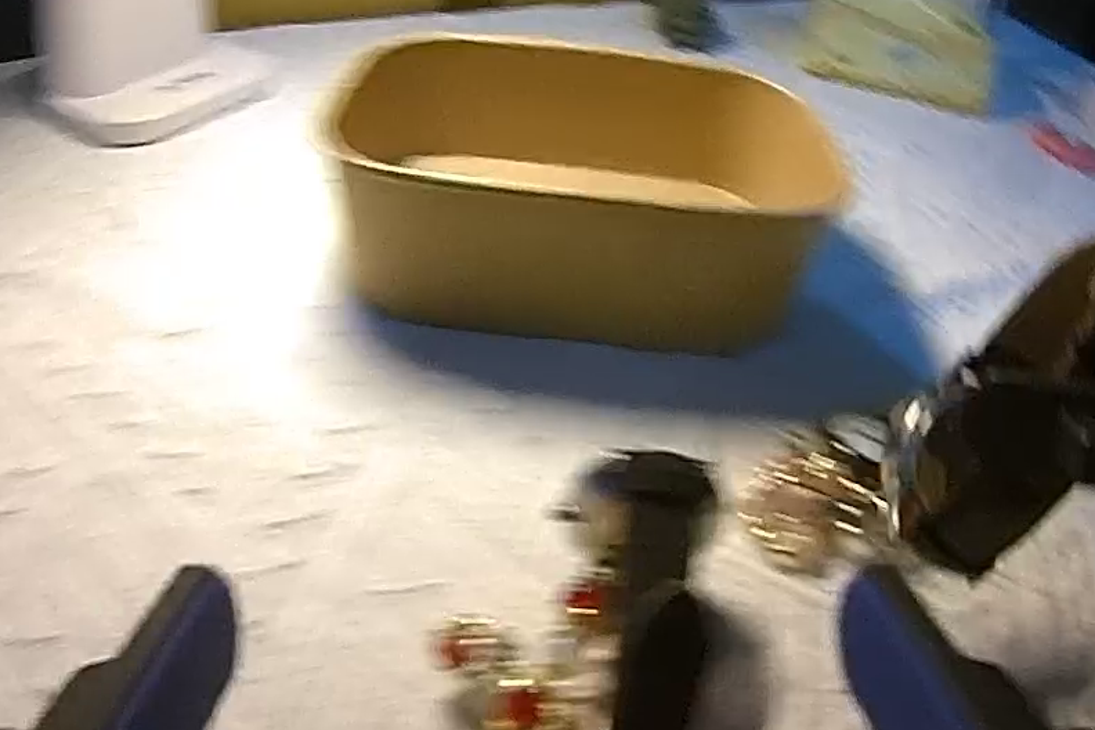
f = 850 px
What's the actual width across the tan box located at <524, 190>?
1. 29.7 cm
2. 13.9 cm
Answer: 2
Estimate the distance between the camera and the white desk lamp.
1. 70.9 cm
2. 8.3 cm
3. 16.9 cm
4. 34.6 cm
Answer: 4
Can you estimate how far the white desk lamp located at <125, 14> is from the tan box located at <524, 190>?
1. 8.8 cm
2. 43.0 cm
3. 14.9 cm
4. 25.3 cm
Answer: 4
Find the distance between the tan box located at <524, 190> and the camera.
1. 10.8 cm
2. 22.3 cm
Answer: 2
